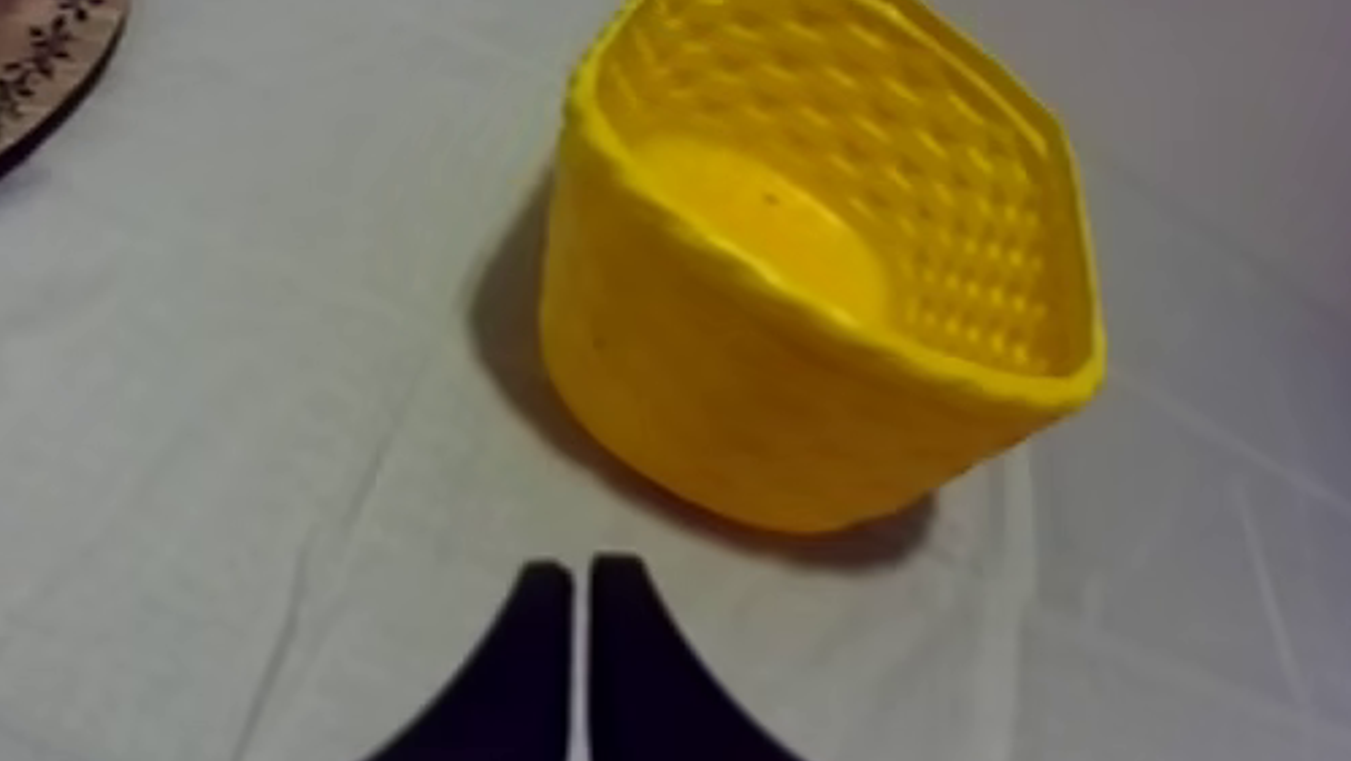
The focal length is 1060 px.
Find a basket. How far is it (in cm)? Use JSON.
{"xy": [821, 245], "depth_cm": 43.6}
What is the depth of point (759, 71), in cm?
42.6
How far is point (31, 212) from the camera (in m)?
0.313
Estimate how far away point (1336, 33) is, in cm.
53.8
